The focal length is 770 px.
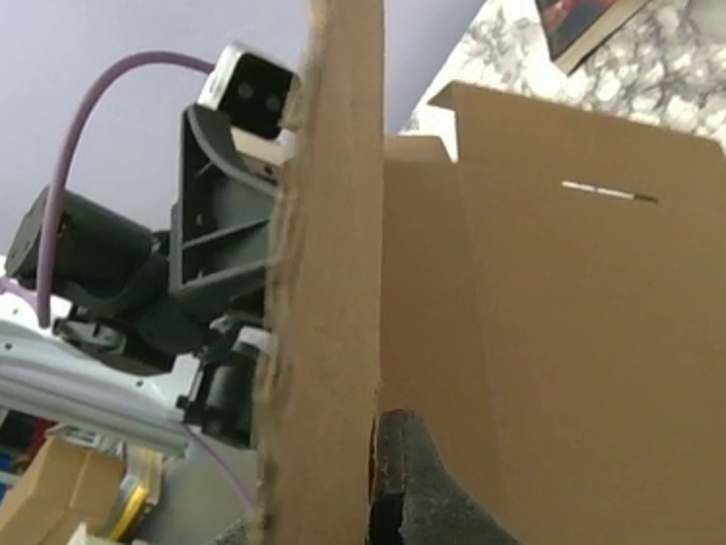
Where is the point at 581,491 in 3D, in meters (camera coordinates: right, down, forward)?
(0.086, 0.087, 0.292)

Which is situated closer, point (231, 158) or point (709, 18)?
point (231, 158)

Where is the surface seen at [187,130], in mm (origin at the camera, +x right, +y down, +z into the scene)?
(-83, -67, 375)

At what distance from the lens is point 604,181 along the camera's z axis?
0.42m

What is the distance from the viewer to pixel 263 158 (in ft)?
1.38

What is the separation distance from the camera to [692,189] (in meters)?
0.44

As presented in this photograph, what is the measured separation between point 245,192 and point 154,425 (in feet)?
2.52

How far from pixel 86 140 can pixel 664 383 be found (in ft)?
2.34

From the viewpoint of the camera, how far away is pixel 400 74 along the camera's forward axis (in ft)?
2.98

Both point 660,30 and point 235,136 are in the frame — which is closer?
point 235,136

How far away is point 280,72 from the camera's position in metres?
0.43

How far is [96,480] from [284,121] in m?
0.74

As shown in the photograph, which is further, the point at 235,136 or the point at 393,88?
the point at 393,88

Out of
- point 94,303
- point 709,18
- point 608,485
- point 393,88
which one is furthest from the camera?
point 393,88

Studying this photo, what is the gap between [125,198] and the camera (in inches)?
35.61

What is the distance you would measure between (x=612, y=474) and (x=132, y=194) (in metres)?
0.72

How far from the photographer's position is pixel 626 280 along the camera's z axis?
37.6cm

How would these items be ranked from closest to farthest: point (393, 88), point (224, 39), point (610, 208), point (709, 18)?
point (610, 208) < point (709, 18) < point (224, 39) < point (393, 88)

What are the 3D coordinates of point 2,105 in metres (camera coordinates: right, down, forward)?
(-0.372, -0.172, 0.827)

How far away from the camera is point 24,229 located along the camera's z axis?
1.443 ft

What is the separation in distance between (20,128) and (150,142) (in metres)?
0.13

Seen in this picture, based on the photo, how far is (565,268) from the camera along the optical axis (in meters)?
0.37

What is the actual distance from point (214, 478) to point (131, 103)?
44.6 centimetres
